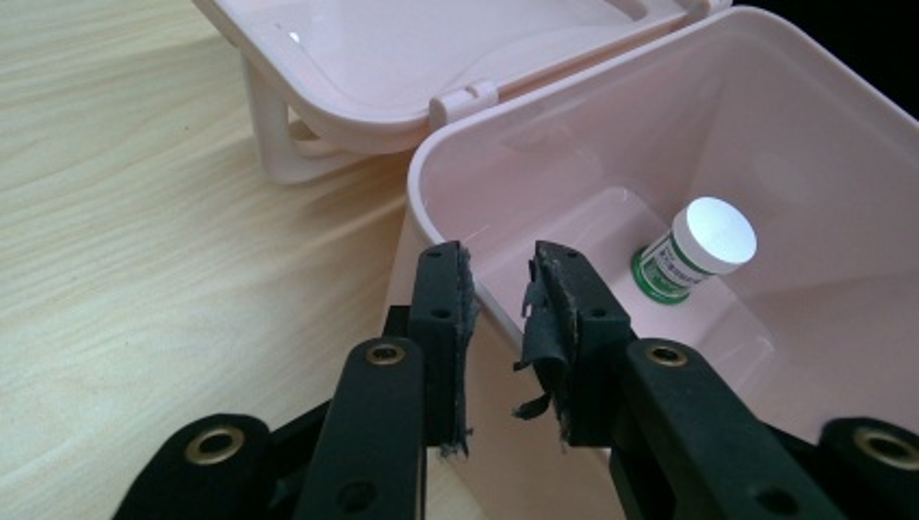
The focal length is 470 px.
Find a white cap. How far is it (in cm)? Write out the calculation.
Location: (714, 230)
Edge pixels: (686, 208), (742, 264)
Apparent size = sqrt((742 - 686)^2 + (264 - 208)^2) = 79 px
Physical size ≈ 3.8 cm
Depth = focal length * physical size / apparent size = 470 * 3.8 / 79 = 22.6 cm
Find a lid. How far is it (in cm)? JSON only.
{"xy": [363, 57], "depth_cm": 18.4}
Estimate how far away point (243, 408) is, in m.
0.197
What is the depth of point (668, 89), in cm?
22.4
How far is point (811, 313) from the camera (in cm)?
26.2
